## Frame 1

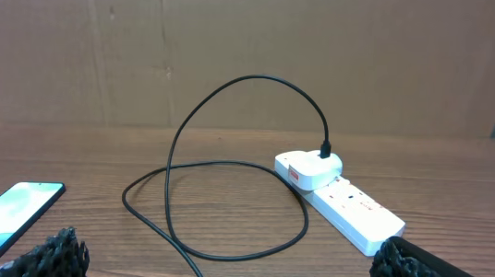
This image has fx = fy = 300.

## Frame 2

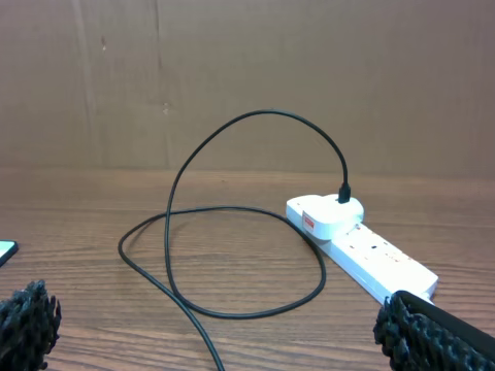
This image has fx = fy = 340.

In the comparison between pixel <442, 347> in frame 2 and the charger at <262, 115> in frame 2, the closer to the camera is pixel <442, 347> in frame 2.
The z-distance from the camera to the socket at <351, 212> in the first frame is 35.7 centimeters.
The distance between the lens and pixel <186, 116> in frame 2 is 59.7 centimeters.
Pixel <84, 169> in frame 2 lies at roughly 63.8 centimeters from the camera.
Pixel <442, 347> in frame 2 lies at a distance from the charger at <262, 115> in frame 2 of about 54.1 centimeters.
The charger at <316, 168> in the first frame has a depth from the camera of 39.1 centimeters.
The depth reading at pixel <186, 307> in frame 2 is 30.4 centimeters.
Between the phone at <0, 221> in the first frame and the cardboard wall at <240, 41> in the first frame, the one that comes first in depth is the phone.
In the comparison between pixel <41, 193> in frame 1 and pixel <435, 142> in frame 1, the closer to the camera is pixel <41, 193> in frame 1.
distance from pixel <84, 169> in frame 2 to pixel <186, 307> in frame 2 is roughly 45.1 centimeters
